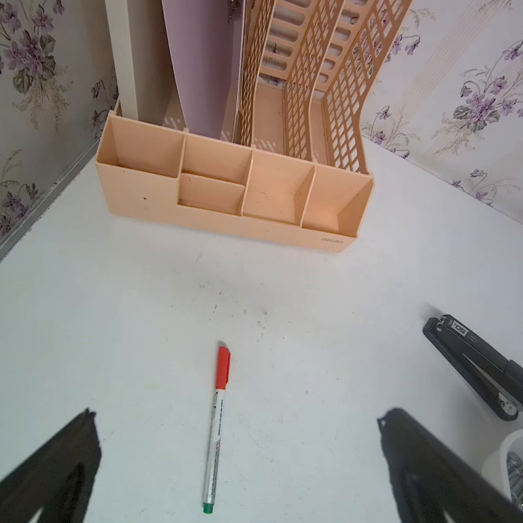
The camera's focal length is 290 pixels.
The lateral correction needed for the red-capped marker seen at (223, 367) is to the left.
Measured at the fingertips, my distance to the black stapler seen at (505, 385) is 44.7 centimeters.
Measured along the approach axis, the fingertips are short of the red-capped marker seen at (223, 367) by 17.8 centimeters.
